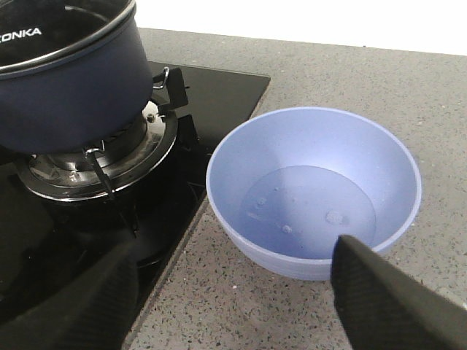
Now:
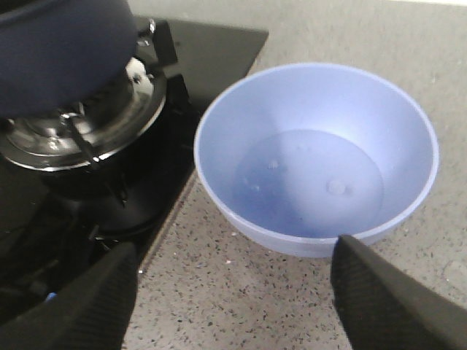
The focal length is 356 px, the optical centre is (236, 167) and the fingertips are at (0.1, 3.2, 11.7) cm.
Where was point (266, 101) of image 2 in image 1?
[269, 140]
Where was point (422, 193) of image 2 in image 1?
[408, 221]
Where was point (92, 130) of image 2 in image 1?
[110, 164]
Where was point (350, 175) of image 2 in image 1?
[346, 207]
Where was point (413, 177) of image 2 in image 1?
[400, 208]
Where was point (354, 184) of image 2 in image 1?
[350, 214]
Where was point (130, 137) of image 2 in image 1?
[144, 171]
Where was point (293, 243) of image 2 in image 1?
[295, 265]
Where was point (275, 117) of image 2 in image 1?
[277, 153]
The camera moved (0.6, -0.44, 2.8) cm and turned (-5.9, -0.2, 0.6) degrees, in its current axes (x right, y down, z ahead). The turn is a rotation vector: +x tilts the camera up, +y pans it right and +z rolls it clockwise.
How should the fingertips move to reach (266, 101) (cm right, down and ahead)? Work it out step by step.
Match in image 1: (269, 140)
Lens distortion: small
Corrected for the turn = (269, 140) rotated by (5.9, 0.2, -0.6) degrees = (270, 102)
Disparity in x = 270 - 266 = 4 px, too small to triangulate
Depth: about 28.5 cm
Right of the camera = (x - centre x) * depth / focal length = (266 - 236) * 28.5 / 356 = 2.4 cm
Down from the camera = (y - centre y) * depth / focal length = (101 - 167) * 28.5 / 356 = -5.3 cm
Offset = (right, down, depth) - fingertips = (2.4, -5.3, 28.5) - (0.1, 3.2, 11.7) = (2.3, -8.5, 16.8) cm
If I closed now, would that point be between the fingertips? no
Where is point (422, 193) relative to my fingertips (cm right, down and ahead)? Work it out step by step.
Match in image 1: (408, 221)
Lens distortion: small
Corrected for the turn = (408, 221) rotated by (5.9, 0.2, -0.6) degrees = (408, 182)
Disparity in x = 408 - 422 = -14 px
Pixels from centre = 408 - 236 = 172 px
Depth = (focal length * move right - pixels from centre * move ahead) / disparity = (356 * 0.6 - 172 * 2.8) / (-14) = (213.6 - 481.6) / (-14) = -268 / (-14) = 19.1 cm
Right of the camera = (x - centre x) * depth / focal length = (422 - 236) * 19.1 / 356 = 10.0 cm
Down from the camera = (y - centre y) * depth / focal length = (193 - 167) * 19.1 / 356 = 1.4 cm
Offset = (right, down, depth) - fingertips = (10.0, 1.4, 19.1) - (0.1, 3.2, 11.7) = (9.9, -1.8, 7.4) cm
If I closed now, would that point be between the fingertips? no
